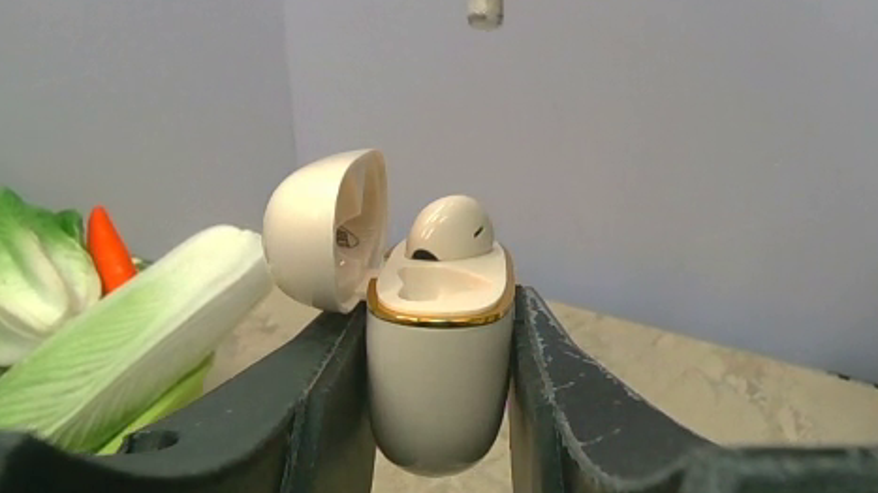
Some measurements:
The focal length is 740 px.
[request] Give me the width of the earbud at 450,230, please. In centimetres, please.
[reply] Something like 1.5 cm.
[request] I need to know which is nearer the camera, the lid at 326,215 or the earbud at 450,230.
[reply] I'd say the lid.
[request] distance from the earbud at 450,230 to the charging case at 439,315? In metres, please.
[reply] Best guess: 0.026 m.
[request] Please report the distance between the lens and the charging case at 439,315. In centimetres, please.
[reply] I'd say 10.8 cm.
